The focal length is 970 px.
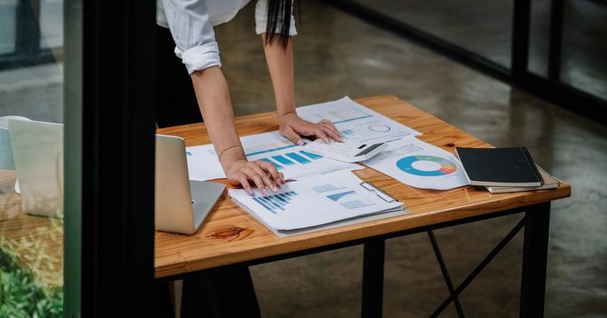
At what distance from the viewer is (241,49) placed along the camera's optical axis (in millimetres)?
5961

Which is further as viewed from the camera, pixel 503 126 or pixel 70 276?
pixel 503 126

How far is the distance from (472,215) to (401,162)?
28cm

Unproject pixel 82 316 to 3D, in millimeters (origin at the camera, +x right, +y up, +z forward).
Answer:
(-321, -229, 1405)

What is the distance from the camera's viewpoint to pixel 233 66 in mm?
5625

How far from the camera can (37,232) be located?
1.52 meters

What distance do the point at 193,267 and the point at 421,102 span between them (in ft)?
11.1

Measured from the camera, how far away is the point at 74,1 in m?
1.27

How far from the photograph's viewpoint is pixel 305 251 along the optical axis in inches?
72.0

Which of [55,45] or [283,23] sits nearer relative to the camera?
[55,45]

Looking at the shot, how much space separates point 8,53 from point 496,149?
1156 millimetres

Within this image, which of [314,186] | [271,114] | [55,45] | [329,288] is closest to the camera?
[55,45]

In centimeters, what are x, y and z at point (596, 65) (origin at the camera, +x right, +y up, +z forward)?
(147, 47, 486)

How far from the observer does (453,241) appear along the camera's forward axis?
3586mm

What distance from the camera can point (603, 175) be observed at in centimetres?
409

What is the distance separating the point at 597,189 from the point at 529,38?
1537 millimetres

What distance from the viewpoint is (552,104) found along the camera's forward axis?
5012mm

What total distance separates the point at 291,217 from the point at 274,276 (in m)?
1.51

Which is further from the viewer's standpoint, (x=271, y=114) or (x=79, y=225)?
(x=271, y=114)

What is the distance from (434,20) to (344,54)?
2.16ft

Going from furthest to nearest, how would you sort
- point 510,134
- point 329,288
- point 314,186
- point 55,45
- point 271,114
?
point 510,134, point 329,288, point 271,114, point 314,186, point 55,45

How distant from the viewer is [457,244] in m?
3.56

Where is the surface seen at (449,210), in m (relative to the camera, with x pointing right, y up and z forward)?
(0.29, -0.10, 1.94)
